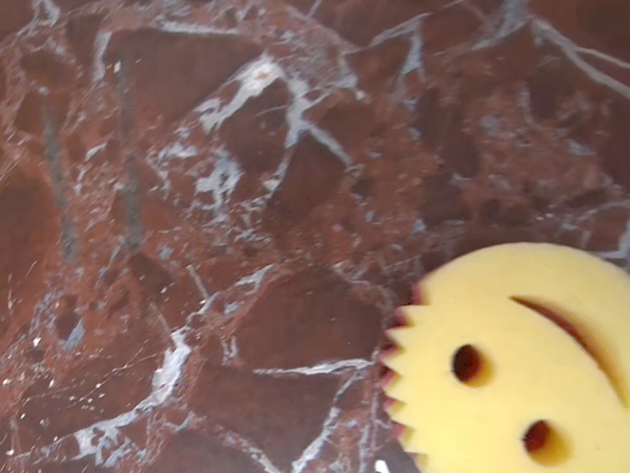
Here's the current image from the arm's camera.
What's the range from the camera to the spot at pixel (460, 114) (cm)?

24.1 centimetres

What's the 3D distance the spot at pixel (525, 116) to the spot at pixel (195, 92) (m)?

0.166 metres

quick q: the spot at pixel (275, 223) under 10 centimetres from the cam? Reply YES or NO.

NO

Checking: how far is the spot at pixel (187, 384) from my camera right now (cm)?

22.1 centimetres

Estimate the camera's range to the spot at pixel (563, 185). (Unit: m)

0.233 metres

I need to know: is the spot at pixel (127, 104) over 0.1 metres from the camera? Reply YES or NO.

YES

